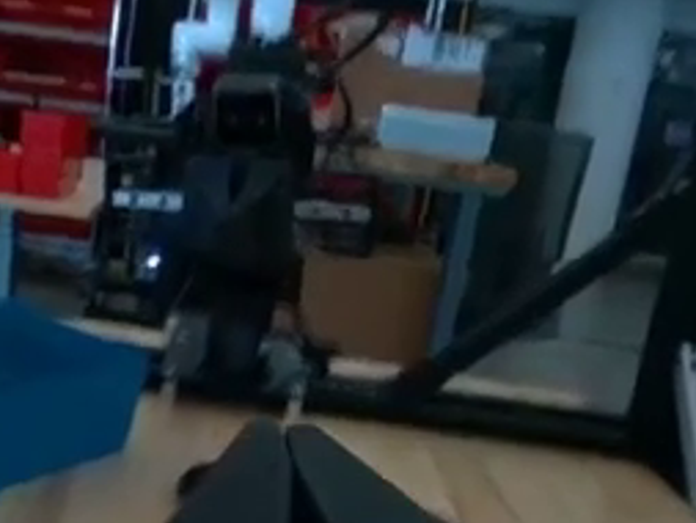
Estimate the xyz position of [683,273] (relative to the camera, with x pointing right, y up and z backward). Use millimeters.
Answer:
(277, -12, -797)

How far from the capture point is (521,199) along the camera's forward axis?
301.8cm

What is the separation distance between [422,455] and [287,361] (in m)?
0.14

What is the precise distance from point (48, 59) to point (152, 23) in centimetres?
53.7

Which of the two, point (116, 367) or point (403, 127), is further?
point (403, 127)

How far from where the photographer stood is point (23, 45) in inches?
165.10

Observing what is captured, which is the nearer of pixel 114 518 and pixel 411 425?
pixel 114 518

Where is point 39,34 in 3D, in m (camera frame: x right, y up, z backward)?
(-1.475, 1.088, -4.169)

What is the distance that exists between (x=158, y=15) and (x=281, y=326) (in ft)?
12.66

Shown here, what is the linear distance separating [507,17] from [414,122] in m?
2.61

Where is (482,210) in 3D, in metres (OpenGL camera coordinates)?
(0.381, 0.144, -2.708)

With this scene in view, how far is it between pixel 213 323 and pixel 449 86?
2163 millimetres

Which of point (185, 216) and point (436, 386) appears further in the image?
point (436, 386)

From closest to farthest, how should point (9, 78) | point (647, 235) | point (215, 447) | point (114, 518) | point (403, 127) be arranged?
point (114, 518) → point (215, 447) → point (647, 235) → point (403, 127) → point (9, 78)

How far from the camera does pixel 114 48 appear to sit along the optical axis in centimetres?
422.3

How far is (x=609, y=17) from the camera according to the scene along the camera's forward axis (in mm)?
4931

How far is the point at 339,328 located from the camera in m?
2.52

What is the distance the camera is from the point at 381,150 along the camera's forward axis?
8.330 feet

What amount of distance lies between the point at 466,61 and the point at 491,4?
2219 millimetres

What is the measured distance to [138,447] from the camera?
2.098 feet

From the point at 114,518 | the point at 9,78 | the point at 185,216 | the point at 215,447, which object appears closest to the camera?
the point at 114,518

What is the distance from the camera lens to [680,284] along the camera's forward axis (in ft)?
2.62

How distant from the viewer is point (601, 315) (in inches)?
144.02
